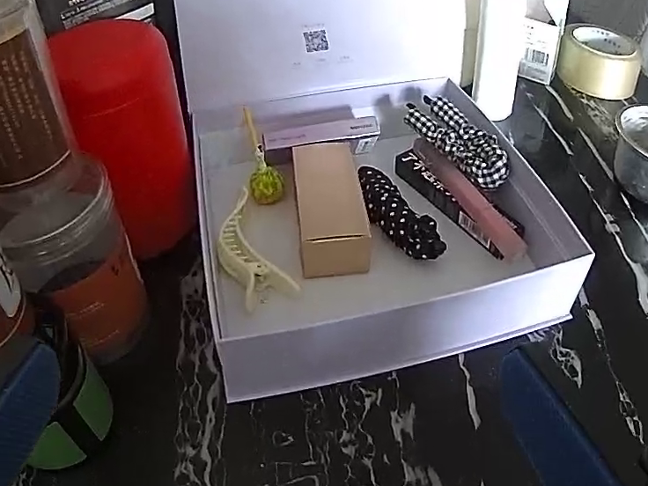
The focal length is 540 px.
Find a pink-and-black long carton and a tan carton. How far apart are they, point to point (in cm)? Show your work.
Pink-and-black long carton: at (462, 199), depth ≈ 36.2 cm
Tan carton: at (332, 212), depth ≈ 34.6 cm
Difference in the image plane ≈ 9.5 cm
Depth difference = 36.2 - 34.6 = 1.6 cm
Straight-line distance = √(difference in the image plane² + depth difference²) = √(9.5² + 1.6²) = 9.6 cm
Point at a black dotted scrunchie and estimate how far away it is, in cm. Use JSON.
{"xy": [401, 212], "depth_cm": 35.6}
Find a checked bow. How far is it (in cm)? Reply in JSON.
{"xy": [462, 142], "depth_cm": 38.5}
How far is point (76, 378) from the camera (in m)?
0.244
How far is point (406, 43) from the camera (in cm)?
44.3
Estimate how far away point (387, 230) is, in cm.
36.5
